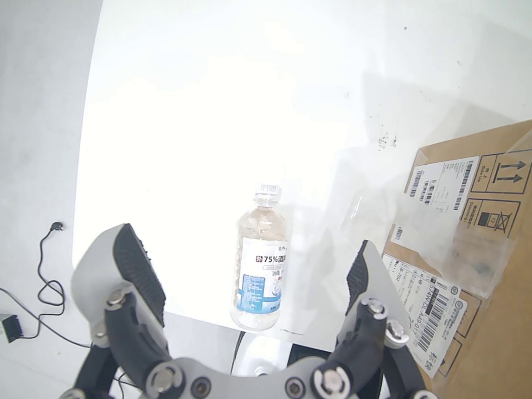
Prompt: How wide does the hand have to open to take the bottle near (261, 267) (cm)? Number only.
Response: 6.2

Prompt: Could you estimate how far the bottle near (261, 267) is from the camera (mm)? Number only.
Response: 257

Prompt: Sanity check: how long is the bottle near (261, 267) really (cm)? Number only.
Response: 18.1

